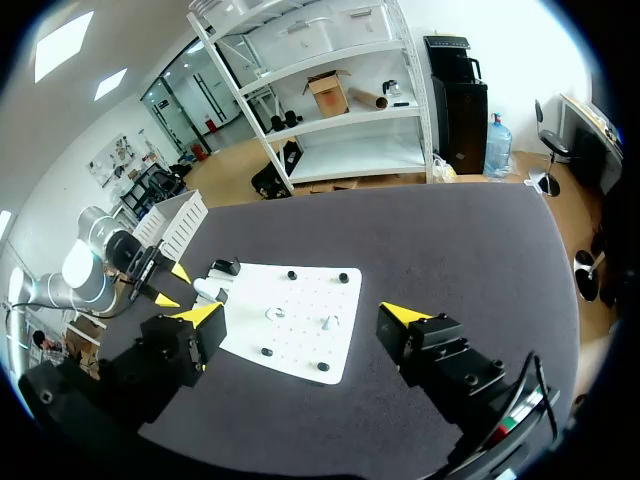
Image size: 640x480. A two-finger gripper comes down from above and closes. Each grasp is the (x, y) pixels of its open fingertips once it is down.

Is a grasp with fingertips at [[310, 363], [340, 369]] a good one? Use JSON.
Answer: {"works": true}

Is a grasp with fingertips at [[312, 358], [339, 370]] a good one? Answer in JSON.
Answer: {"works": true}

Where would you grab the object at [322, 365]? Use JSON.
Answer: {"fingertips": [[308, 360], [341, 373]]}

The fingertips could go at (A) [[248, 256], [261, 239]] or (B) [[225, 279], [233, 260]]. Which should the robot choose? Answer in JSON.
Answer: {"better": "B", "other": "misses"}

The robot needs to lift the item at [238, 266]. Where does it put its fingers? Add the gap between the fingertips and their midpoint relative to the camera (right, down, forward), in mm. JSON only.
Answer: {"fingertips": [[214, 271], [246, 269]], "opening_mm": 83, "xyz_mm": [-145, 69, 370]}

